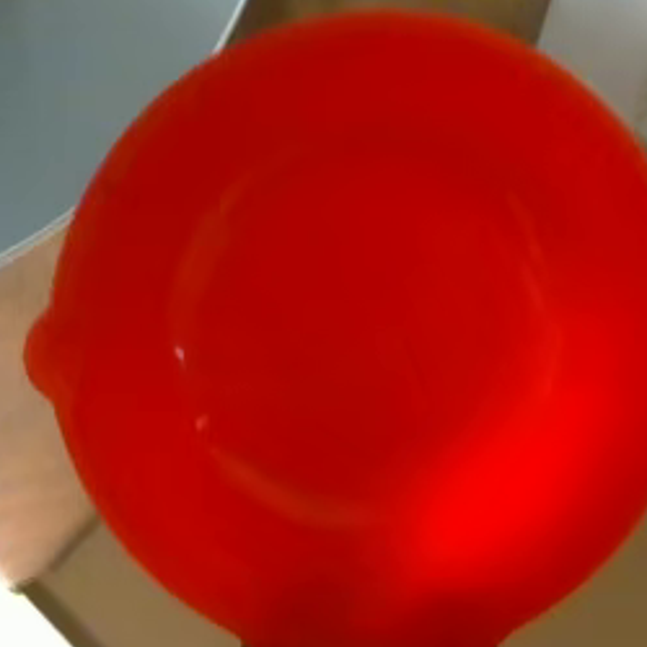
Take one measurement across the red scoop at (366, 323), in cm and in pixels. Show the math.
Real span ≈ 5.9 cm
Edges: (212, 59), (536, 613)
Span in the image = √((536 - 212)² + (613 - 59)²) = 642 px
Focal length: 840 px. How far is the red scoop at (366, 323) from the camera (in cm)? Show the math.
Distance = focal length · real span / span in the image = 840 · 5.9 / 642 = 7.7 cm
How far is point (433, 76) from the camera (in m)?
0.076
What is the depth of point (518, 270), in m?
0.077
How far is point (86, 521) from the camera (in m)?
0.859
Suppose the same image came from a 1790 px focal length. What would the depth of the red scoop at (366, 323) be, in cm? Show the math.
Distance = focal length · real span / span in the image = 1790 · 5.9 / 642 = 16.5 cm
